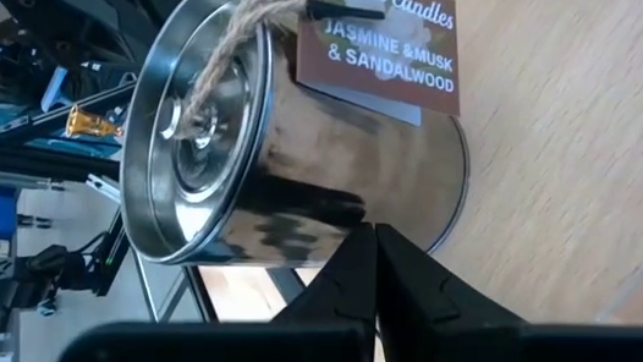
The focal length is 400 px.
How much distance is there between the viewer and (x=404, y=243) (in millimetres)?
89

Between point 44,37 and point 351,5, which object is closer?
point 351,5

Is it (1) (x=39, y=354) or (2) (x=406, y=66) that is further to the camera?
(1) (x=39, y=354)

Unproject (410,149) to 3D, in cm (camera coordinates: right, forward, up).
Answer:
(2.6, 11.4, 0.9)

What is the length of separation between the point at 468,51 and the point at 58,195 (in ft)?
16.581

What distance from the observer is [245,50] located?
0.300 ft

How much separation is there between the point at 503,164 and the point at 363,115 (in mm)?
58

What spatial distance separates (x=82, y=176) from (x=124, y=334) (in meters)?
0.677

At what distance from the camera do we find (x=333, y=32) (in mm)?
94

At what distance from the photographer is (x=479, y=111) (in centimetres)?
13.7

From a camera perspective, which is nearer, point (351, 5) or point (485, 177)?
point (351, 5)

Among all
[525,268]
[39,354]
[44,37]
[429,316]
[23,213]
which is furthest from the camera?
[23,213]

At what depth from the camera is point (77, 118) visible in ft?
1.279

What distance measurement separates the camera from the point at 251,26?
8.6cm

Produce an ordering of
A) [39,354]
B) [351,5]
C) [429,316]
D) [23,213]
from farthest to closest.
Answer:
[23,213] → [39,354] → [351,5] → [429,316]

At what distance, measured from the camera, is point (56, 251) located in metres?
0.740

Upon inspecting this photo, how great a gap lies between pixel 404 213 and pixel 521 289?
4.3 centimetres

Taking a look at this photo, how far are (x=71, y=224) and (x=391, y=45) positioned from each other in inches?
175.02

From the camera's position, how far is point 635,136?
10.4 centimetres

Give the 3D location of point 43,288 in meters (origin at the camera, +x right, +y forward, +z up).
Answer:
(-0.487, 0.716, -0.187)

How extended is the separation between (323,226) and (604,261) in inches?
3.08

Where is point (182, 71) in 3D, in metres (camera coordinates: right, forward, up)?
(-0.040, 0.115, 0.032)

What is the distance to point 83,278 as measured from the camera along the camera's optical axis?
75.3cm
